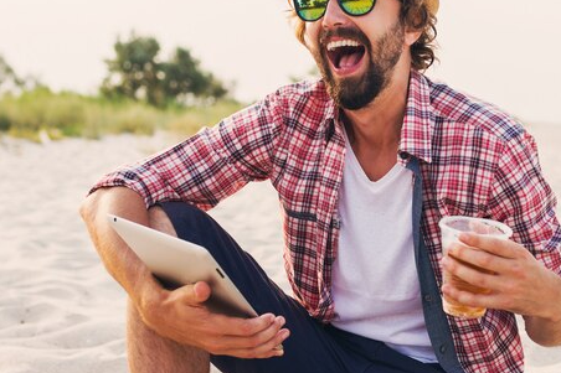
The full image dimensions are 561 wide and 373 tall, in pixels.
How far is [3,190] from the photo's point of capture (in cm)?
709

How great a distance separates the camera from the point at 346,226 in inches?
92.6

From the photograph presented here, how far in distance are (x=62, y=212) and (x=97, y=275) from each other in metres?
2.02

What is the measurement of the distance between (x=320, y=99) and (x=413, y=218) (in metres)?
0.57

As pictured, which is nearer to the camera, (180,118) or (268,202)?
(268,202)

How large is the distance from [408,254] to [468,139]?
39 centimetres

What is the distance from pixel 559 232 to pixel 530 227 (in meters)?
0.09

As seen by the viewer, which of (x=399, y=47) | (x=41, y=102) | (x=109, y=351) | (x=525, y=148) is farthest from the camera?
(x=41, y=102)

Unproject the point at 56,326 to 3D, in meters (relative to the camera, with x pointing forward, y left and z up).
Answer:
(3.52, 1.03, -0.65)

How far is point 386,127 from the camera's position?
8.17 feet

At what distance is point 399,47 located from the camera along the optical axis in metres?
2.52

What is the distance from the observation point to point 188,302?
6.34 ft

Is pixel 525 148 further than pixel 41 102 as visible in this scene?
No

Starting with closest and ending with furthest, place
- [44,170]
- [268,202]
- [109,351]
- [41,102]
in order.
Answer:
1. [109,351]
2. [268,202]
3. [44,170]
4. [41,102]

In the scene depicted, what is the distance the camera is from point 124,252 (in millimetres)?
2241

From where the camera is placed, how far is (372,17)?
2.47 m

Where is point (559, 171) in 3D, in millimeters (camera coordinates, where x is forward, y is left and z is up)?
(9774, -3610, 193)

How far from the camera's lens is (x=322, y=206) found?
2.36m

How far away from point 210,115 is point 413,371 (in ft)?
45.6

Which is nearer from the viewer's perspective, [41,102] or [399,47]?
[399,47]

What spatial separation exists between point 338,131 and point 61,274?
2.49m

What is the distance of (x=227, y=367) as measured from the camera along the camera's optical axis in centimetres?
233

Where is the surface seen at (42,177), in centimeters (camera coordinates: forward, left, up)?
(808, 253, 9)
